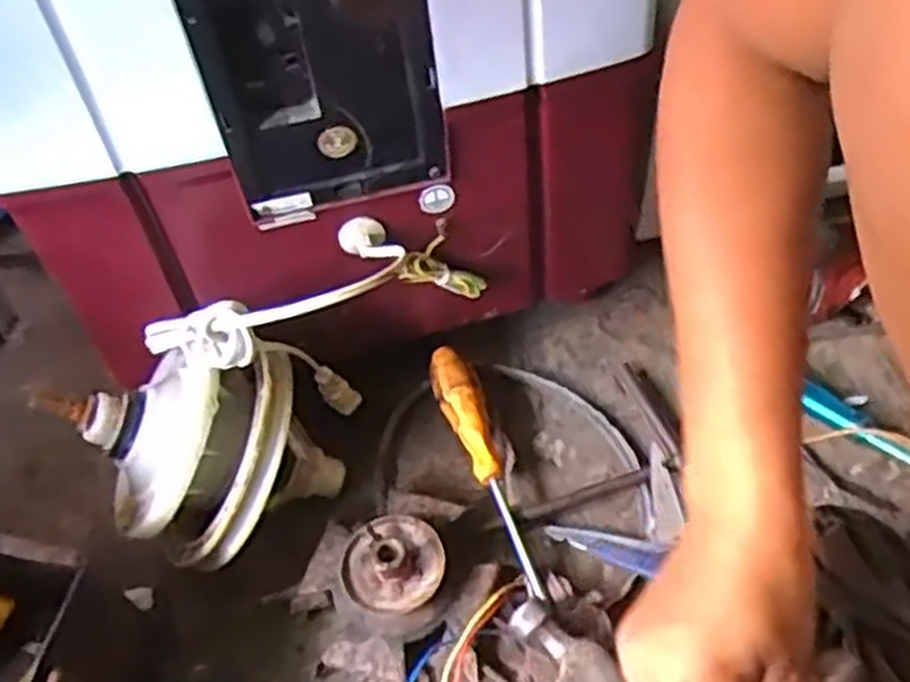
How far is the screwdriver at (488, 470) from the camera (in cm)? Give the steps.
Edge pixels: (441, 346), (537, 601)
Real size parallel to the image plane ≈ 18.2 cm
Size in the image = √((537 - 441)² + (601 - 346)²) = 272 px
Focal length ≈ 900 px
Depth = focal length · real size / size in the image = 900 · 18.2 / 272 = 60.2 cm
